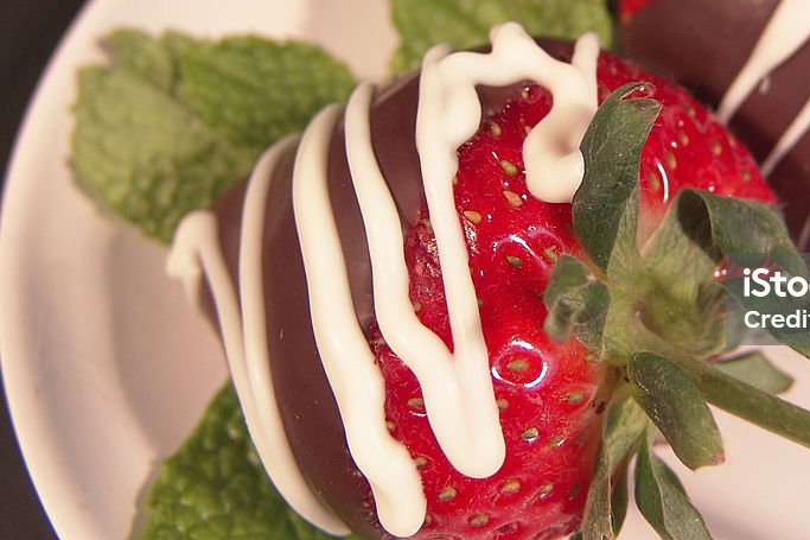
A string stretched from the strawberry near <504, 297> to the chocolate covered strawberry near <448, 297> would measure 4 millimeters.
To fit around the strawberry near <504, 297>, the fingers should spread 38 millimeters.
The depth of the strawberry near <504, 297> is 126 millimeters.
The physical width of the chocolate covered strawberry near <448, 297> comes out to 39 millimeters.
